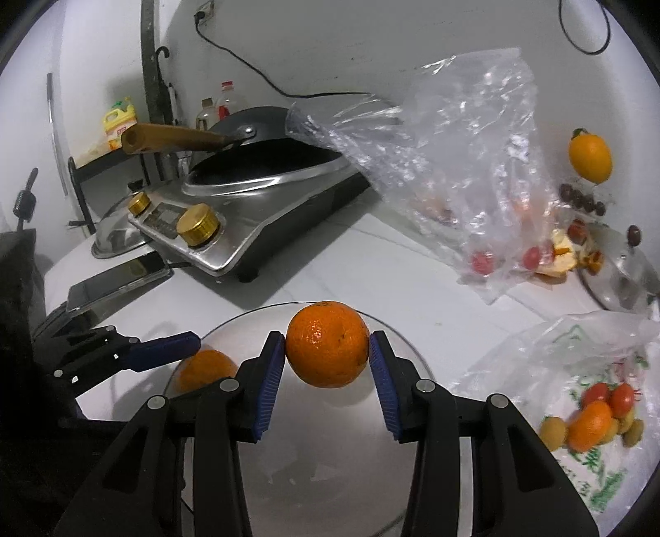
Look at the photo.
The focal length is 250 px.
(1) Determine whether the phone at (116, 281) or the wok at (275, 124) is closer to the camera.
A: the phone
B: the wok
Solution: A: the phone
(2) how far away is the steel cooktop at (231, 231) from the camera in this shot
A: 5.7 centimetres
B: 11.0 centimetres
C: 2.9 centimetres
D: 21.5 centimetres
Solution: D: 21.5 centimetres
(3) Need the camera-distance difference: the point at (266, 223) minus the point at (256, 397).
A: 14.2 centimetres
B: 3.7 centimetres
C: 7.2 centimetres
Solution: A: 14.2 centimetres
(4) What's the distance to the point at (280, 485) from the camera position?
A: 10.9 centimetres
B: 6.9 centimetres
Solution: A: 10.9 centimetres
